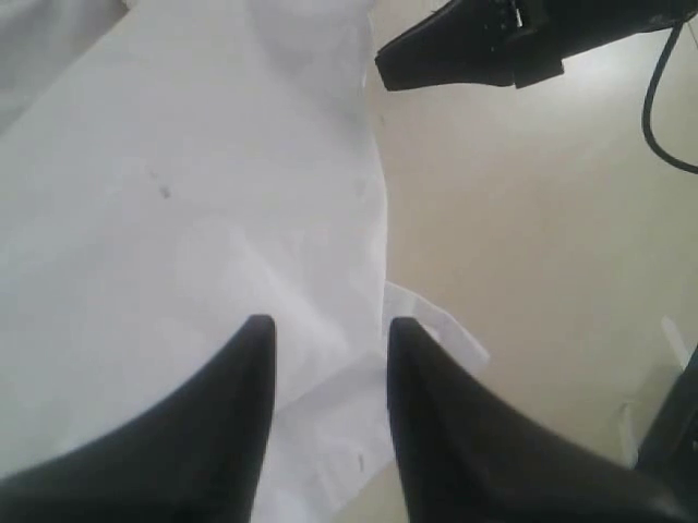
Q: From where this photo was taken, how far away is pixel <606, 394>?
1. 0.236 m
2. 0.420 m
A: 2.
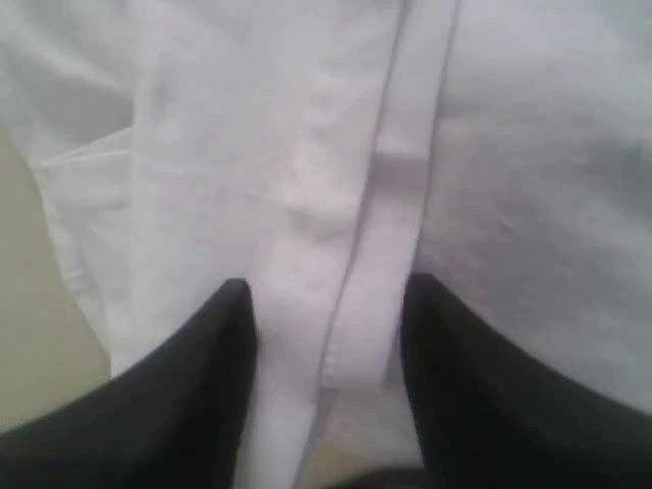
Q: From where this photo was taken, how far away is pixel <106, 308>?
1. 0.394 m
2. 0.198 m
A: 2.
